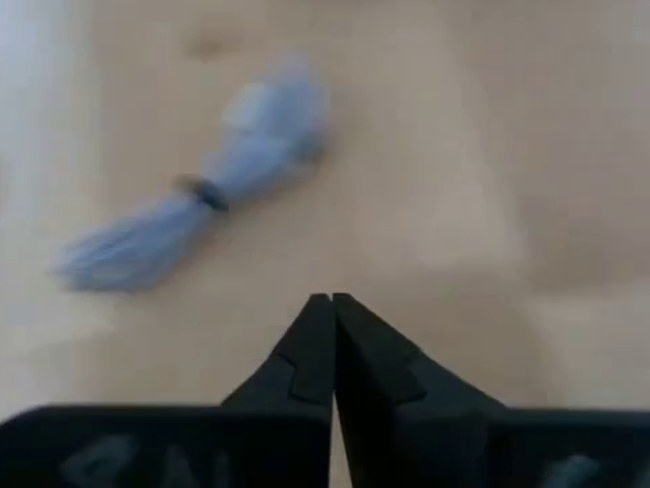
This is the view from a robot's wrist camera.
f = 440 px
- How far does the spot at pixel (550, 37) lie from the point of view of this shot?
- 6.2 inches
- How far does the spot at pixel (121, 157) lie from the point of view of this shot?
- 6.9 inches
- How far does the spot at pixel (199, 240) lie from the point of view of this shot?
- 6.4 inches
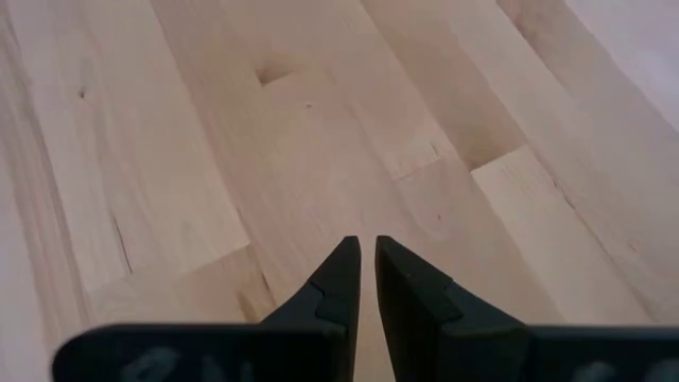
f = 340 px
- How far does the spot at pixel (632, 150) lie from the point of view of this shot?
- 9.0 inches
- How far does the spot at pixel (637, 187) lie from the point of view of this shot?
- 8.7 inches
- How far does the spot at pixel (537, 314) lie from the point of view of this shot?
- 7.8 inches
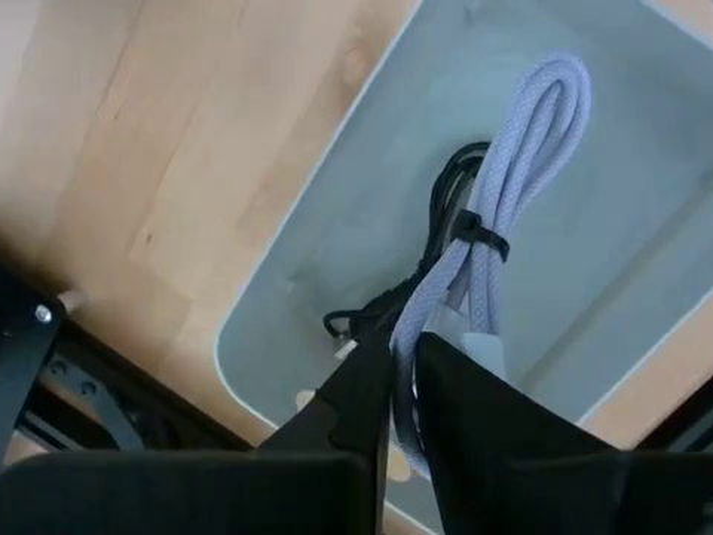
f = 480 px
- How far does the spot at pixel (654, 437) lie from the point of view of this shot?
- 10.3 inches
- How far does the spot at pixel (585, 303) lie from the point of view of this shot?
- 9.4 inches
- How far does the spot at pixel (210, 141) lie from the point of view of this shot?
- 9.7 inches
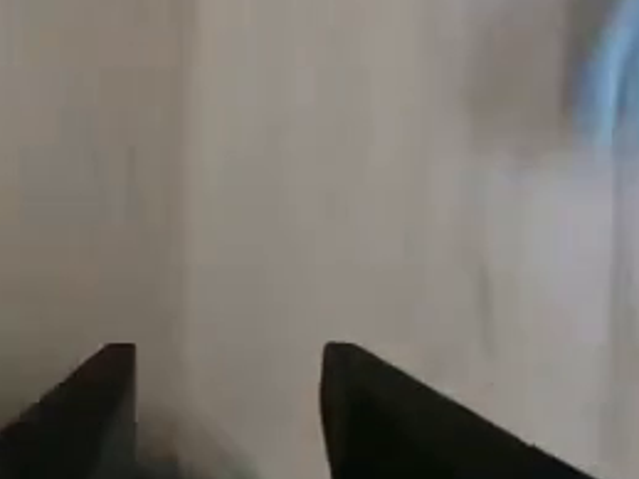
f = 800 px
- How far does the spot at pixel (151, 366) lie from the point of view of this shot?
- 5.8 inches
- How far does the spot at pixel (381, 65) lie from the point of view of this shot?
- 6.5 inches
- How far does the spot at pixel (245, 287) lie from the point of view of this shot?
- 6.1 inches
